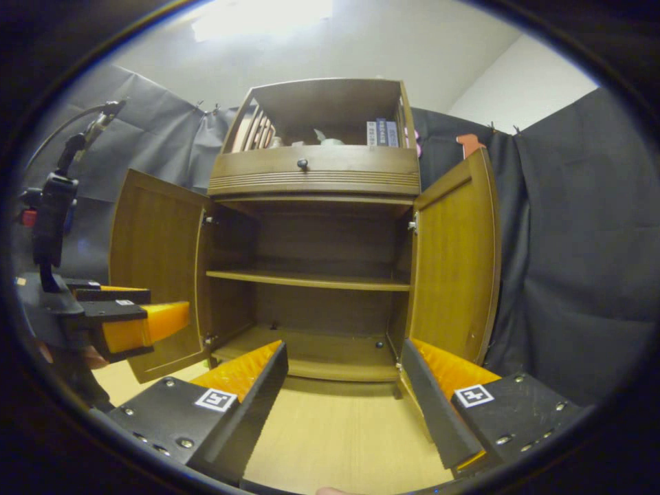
**Between the spot at pixel [267, 135] and the spot at pixel [355, 377], what's closest to the camera?
Options: the spot at pixel [355, 377] | the spot at pixel [267, 135]**
the spot at pixel [355, 377]

**Give me the depth of the spot at pixel [282, 310].
Options: 14.9 in | 32.2 in | 69.4 in**
32.2 in

**I'd like to know the distance between the spot at pixel [355, 377] and the spot at pixel [282, 310].
Options: 17.2 in | 33.3 in | 8.9 in | 4.6 in**
17.2 in

**Which of these two is further from the camera: the spot at pixel [271, 221], the spot at pixel [331, 145]?
Options: the spot at pixel [331, 145] | the spot at pixel [271, 221]**
the spot at pixel [271, 221]

